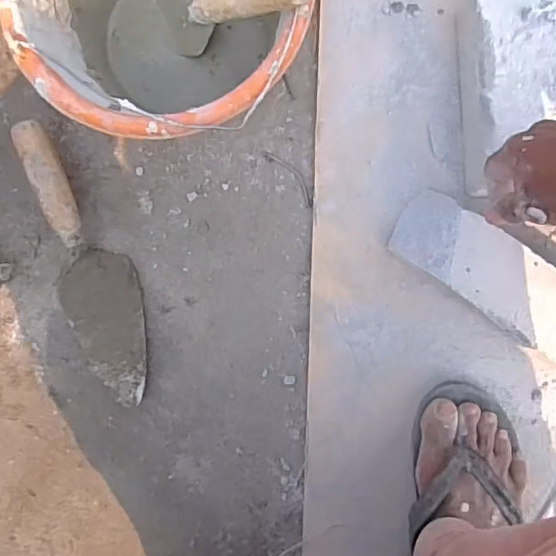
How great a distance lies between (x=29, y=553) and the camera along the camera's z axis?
2.000 ft

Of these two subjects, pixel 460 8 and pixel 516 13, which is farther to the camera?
pixel 460 8

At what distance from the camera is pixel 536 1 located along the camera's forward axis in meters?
0.490

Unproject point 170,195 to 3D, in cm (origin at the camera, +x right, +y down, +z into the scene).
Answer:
(-11.7, -9.0, 59.5)

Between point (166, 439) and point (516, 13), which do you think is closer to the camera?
point (516, 13)

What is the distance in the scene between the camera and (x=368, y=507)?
0.566 metres

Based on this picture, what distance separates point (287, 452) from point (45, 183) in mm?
368

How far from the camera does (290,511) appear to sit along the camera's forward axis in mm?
589

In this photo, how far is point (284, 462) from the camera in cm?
58.6

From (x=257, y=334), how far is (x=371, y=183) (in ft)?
0.650

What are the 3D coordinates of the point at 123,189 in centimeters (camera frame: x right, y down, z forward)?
(-16.9, -9.6, 59.7)

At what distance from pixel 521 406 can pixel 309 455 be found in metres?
0.219

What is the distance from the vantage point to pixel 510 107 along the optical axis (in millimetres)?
494

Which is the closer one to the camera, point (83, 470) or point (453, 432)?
point (453, 432)

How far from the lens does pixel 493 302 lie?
0.525 m

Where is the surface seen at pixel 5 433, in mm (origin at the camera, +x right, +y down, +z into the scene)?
(-297, 169, 607)

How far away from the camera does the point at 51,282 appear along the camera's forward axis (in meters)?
0.603

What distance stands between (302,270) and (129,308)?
189 mm

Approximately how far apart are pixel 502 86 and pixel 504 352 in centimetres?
26.3

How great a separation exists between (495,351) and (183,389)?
1.070 feet

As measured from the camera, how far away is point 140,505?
597 mm
